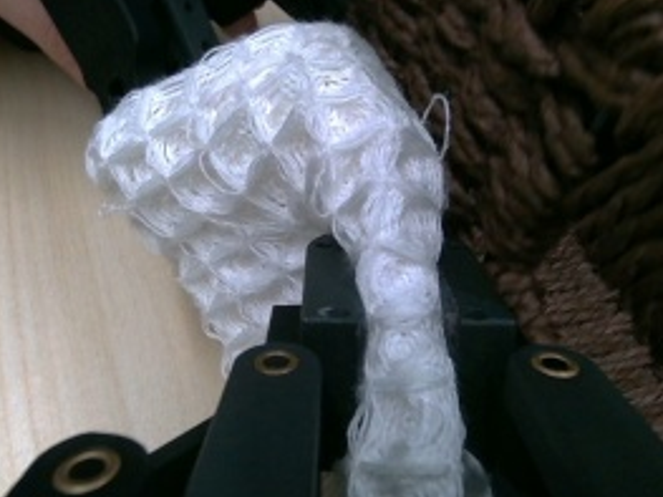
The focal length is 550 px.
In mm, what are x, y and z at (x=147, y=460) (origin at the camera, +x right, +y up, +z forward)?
(-20, -23, 59)

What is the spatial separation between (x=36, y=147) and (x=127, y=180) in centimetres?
10.1

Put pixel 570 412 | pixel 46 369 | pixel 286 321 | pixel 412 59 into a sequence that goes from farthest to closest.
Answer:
1. pixel 46 369
2. pixel 412 59
3. pixel 286 321
4. pixel 570 412

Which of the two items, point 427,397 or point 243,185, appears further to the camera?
point 243,185

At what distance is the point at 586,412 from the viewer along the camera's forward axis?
0.061m

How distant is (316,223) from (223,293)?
39 millimetres

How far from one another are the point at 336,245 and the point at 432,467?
0.040 m

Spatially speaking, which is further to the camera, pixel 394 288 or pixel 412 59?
pixel 412 59

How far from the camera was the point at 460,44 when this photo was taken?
0.096m

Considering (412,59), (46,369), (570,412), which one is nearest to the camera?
(570,412)

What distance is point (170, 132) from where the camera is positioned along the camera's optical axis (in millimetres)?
99

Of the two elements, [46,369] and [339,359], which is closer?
[339,359]

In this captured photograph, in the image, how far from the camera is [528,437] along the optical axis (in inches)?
2.42

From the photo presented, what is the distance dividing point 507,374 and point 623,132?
0.033 m

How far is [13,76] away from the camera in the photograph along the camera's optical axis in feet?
0.659

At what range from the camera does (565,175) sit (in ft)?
0.256

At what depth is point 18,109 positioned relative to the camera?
19.3 cm

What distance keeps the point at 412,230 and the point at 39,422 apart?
11.5 centimetres

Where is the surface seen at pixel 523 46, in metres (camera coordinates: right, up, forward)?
(0.029, 0.030, 0.081)

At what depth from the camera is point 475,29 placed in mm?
93

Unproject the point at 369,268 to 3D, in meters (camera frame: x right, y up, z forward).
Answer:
(0.006, -0.003, 0.082)

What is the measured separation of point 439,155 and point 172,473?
6.0 centimetres

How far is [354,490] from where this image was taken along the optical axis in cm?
7.4
